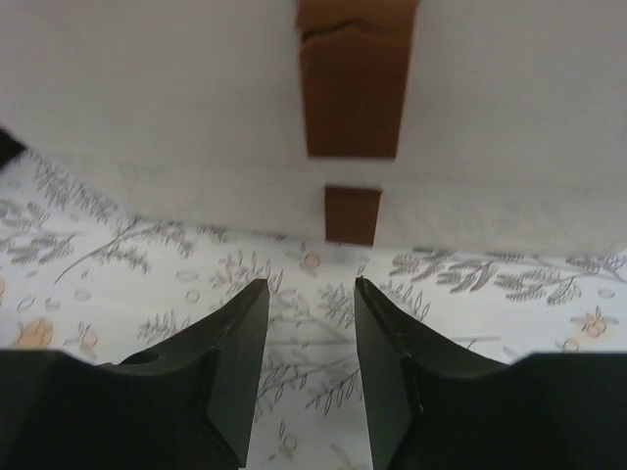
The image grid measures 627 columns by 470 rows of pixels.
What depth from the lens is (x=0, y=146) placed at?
21.3 centimetres

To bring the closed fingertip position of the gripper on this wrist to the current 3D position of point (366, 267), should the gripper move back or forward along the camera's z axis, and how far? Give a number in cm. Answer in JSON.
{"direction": "forward", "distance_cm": 3.9}

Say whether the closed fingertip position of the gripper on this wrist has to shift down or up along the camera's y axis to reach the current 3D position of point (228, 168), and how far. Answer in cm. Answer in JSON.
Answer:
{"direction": "up", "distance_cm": 4.4}

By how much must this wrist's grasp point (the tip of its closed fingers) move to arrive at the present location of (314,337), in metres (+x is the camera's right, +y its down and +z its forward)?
(0.002, 0.027, 0.032)

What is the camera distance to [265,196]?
15.3cm

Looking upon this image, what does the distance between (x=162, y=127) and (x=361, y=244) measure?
87mm

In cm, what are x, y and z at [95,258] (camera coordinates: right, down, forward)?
(-11.6, 1.0, 20.2)

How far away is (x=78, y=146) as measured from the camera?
0.137m

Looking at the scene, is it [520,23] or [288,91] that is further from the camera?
[288,91]

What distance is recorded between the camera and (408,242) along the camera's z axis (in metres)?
0.182

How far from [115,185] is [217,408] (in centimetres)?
12.8

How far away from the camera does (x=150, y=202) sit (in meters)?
0.180

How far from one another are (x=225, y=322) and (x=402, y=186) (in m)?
0.072

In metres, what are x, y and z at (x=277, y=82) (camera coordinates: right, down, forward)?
(-0.008, -0.037, 0.089)

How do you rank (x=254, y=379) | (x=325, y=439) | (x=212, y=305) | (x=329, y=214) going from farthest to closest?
1. (x=212, y=305)
2. (x=325, y=439)
3. (x=329, y=214)
4. (x=254, y=379)

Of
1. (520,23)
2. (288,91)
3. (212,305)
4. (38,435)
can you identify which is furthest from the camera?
(212,305)

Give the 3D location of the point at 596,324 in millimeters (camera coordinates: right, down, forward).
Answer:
(127, 39, 172)

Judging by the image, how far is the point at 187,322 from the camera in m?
0.188

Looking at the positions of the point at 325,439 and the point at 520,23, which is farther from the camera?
the point at 325,439

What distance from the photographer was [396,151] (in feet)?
0.282

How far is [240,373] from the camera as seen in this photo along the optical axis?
9.5 centimetres

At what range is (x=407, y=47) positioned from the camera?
0.215 feet

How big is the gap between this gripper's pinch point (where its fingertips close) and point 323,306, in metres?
0.038

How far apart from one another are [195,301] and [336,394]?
0.267 ft

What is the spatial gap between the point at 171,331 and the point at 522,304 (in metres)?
0.167

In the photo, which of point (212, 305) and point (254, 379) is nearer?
point (254, 379)

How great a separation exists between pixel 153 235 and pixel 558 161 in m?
0.183
